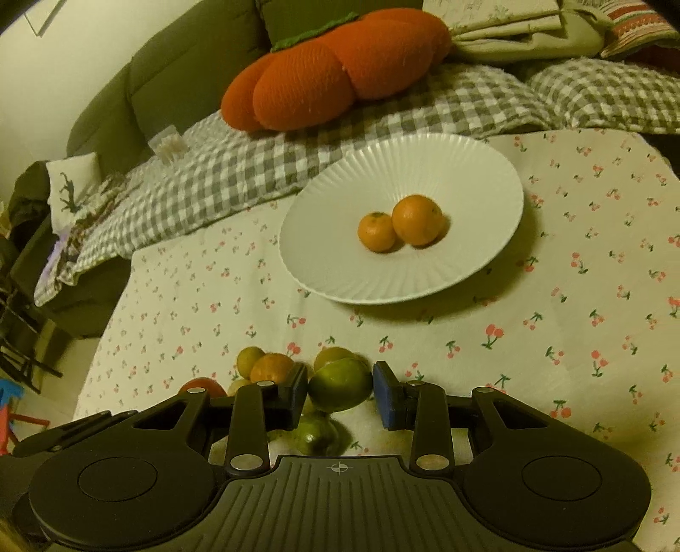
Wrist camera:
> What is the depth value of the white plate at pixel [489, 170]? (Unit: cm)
23.9 centimetres
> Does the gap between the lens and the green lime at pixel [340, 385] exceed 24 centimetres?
Nope
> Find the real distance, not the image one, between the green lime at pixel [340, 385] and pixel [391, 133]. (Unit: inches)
12.3 inches
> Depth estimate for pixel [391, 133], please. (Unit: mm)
335 millimetres
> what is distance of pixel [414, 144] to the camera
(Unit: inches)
11.7 inches
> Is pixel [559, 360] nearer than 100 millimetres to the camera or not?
Nope
